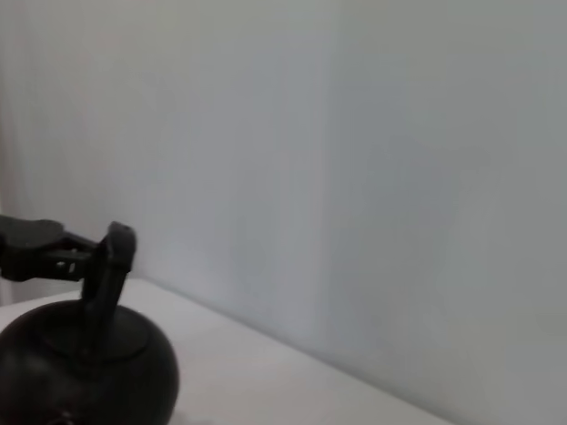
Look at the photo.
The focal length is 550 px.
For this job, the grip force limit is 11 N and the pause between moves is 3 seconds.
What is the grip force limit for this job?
The grip force limit is 11 N.
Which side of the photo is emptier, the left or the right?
The right side
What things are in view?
A black rounded object with an upright post and a sideways arm, a white surface, and pale walls.
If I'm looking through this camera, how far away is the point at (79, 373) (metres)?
Approximately 0.348 m.
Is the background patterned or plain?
Plain, with soft shading
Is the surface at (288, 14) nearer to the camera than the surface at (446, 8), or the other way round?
It looks like the surface at (446, 8) is nearer.
